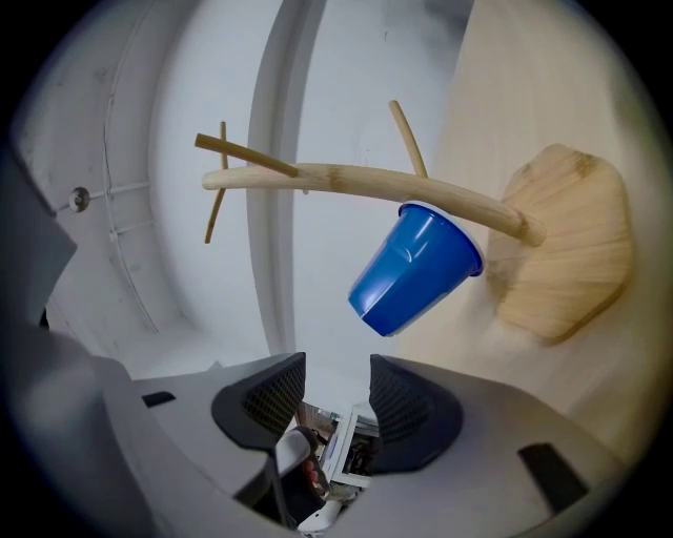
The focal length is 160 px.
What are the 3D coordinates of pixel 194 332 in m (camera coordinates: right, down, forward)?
(-1.772, 0.775, 1.491)

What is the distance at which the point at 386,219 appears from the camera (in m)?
0.638

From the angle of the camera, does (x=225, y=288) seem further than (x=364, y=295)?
Yes

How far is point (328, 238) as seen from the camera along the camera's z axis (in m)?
0.765

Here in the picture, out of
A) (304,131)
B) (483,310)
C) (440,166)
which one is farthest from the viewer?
(304,131)

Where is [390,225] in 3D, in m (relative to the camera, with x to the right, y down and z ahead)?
(0.226, -0.190, 0.642)

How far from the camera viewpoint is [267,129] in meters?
0.542

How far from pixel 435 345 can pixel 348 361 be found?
1.038m

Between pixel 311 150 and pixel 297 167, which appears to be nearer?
pixel 297 167

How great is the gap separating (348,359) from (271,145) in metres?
1.425

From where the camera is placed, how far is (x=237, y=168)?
11.7 cm

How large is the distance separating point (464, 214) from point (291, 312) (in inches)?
45.21

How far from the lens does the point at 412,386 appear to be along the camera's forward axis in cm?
5.3

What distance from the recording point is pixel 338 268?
818 millimetres

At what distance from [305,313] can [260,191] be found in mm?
785

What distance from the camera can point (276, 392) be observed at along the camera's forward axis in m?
0.065

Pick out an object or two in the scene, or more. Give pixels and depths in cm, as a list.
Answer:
- blue cup [411,272]: 7.7 cm

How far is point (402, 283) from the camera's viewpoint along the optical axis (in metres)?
0.080
